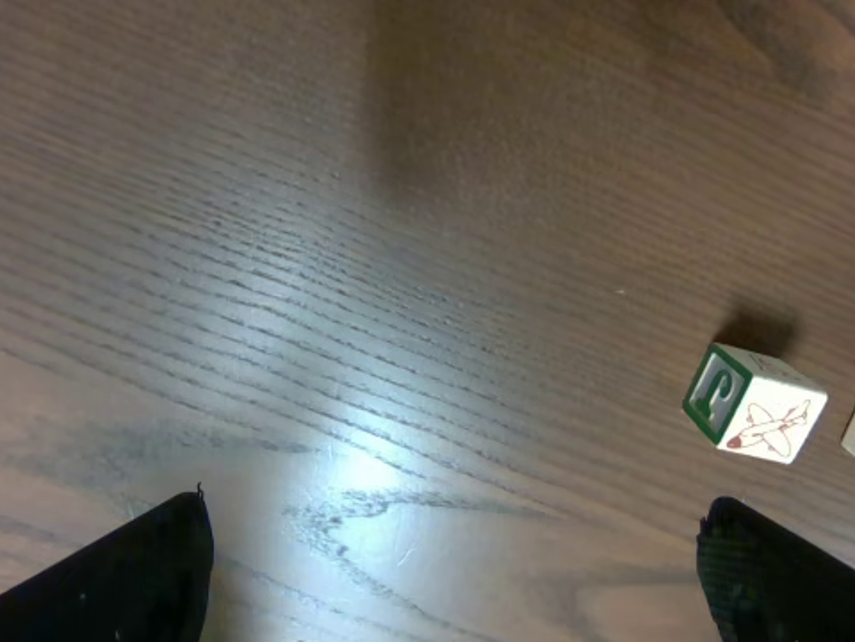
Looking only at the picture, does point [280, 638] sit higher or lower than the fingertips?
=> In the picture, point [280, 638] appears lower than the fingertips.
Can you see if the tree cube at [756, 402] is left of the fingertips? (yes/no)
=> No.
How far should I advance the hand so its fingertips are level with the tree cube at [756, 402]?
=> The gripper's remaining advance to be level with the tree cube at [756, 402] is 9.3 cm.
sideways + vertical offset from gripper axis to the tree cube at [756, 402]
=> Aligning the claw with the tree cube at [756, 402] in gripper coordinates takes 10.3 cm right and 3.8 cm down.
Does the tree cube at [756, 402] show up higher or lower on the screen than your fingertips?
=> In the shot, the tree cube at [756, 402] appears higher than the fingertips.
